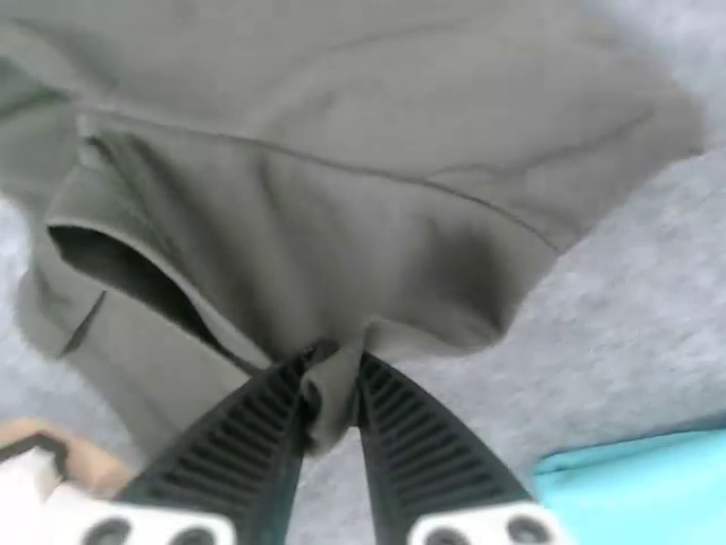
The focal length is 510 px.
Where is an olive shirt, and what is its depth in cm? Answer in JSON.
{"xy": [247, 181], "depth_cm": 18.1}
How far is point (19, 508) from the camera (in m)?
0.247
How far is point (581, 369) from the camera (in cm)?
22.9
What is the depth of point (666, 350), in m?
0.224
